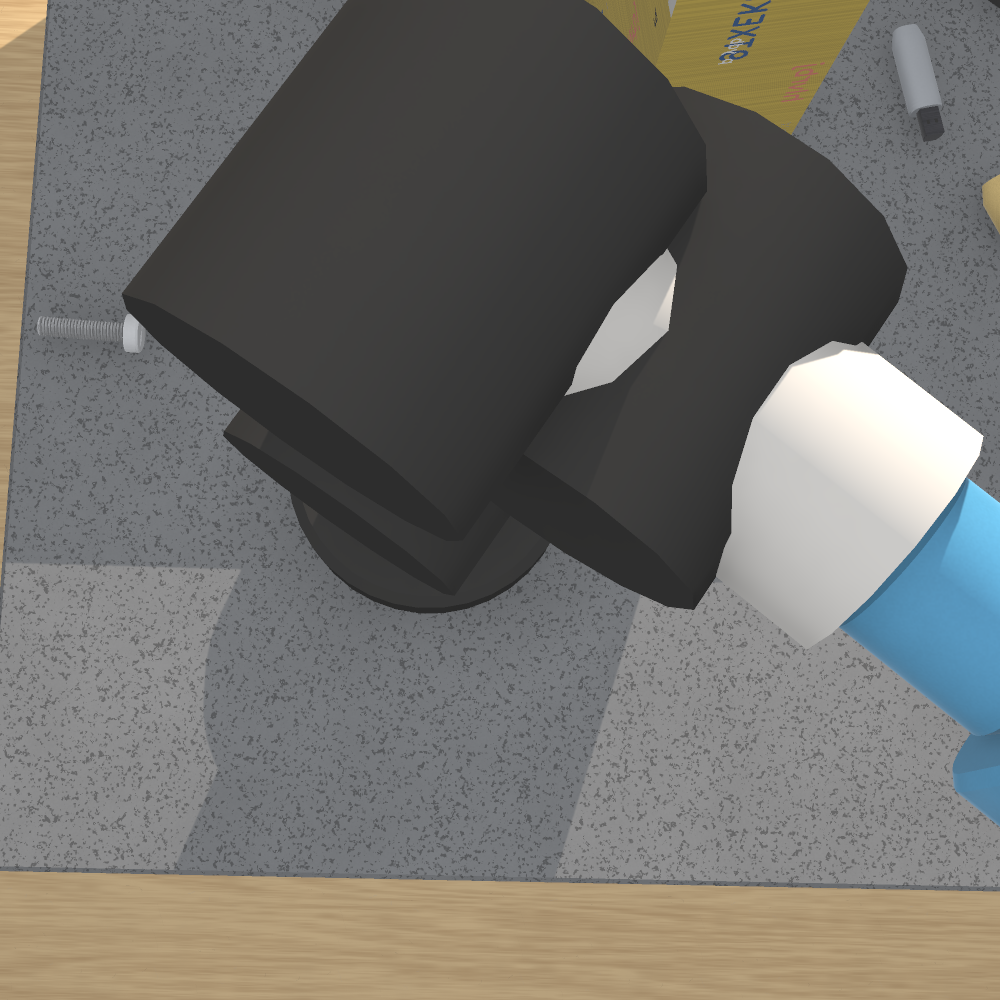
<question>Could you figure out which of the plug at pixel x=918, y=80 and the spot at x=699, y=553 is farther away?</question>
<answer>the plug at pixel x=918, y=80</answer>
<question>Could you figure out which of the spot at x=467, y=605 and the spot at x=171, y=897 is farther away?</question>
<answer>the spot at x=171, y=897</answer>
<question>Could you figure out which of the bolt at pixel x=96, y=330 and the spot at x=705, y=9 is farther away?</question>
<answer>the bolt at pixel x=96, y=330</answer>
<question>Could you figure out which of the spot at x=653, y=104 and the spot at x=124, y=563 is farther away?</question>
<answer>the spot at x=124, y=563</answer>
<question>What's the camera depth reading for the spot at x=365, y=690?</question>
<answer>54.6 cm</answer>
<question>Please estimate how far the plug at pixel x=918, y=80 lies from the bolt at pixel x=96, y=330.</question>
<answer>35.2 cm</answer>
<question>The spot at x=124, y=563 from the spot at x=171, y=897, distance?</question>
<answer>83.6 cm</answer>
